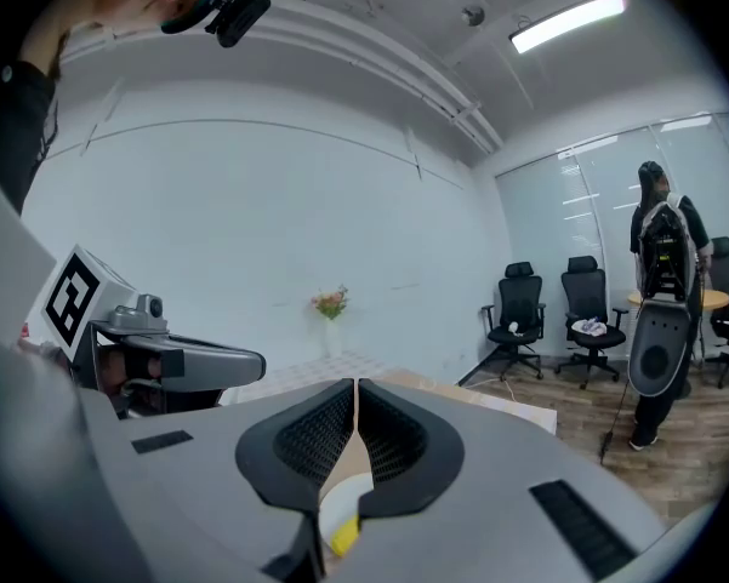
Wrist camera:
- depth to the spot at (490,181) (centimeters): 192.8
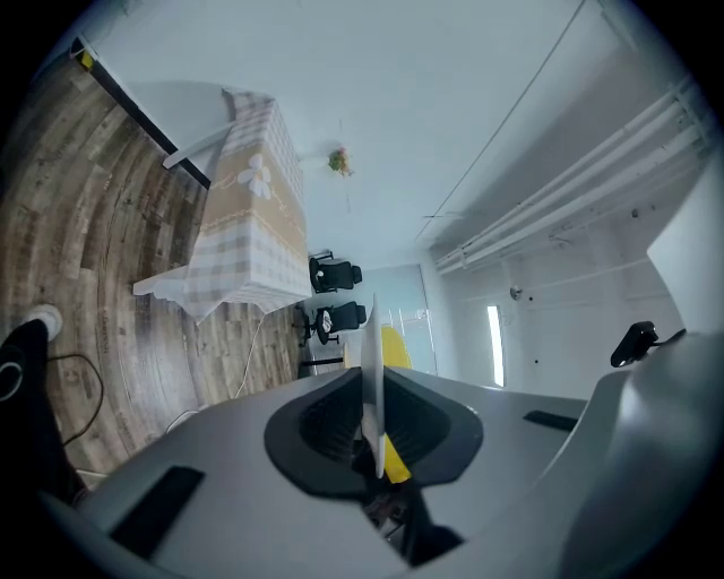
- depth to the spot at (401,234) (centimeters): 247.3
